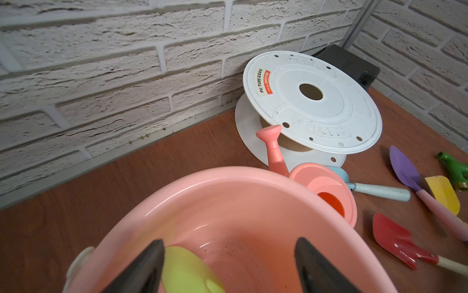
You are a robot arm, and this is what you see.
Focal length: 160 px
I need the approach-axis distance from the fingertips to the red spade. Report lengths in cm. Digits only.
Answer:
15.5
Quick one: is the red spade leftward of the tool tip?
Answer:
no
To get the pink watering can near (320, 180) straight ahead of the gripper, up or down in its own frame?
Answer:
down
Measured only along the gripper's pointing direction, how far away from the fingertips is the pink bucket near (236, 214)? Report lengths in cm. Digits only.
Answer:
6.7
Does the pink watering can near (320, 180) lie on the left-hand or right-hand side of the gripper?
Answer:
right
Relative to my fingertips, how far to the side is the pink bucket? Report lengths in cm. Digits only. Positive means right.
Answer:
+0.7
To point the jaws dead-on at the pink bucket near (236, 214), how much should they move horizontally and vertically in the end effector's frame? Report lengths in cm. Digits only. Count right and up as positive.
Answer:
+0.7, -4.9
